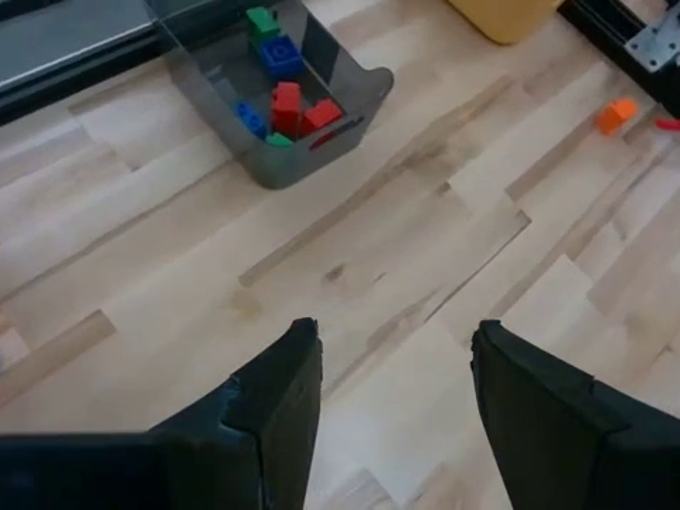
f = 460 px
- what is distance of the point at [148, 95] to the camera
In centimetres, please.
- 44 cm
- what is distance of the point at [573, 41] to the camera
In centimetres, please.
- 58 cm
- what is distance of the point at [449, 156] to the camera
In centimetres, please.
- 47 cm
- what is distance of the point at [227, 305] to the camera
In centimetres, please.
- 38 cm
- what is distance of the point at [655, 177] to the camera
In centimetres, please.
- 52 cm
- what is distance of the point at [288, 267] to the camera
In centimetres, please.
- 40 cm
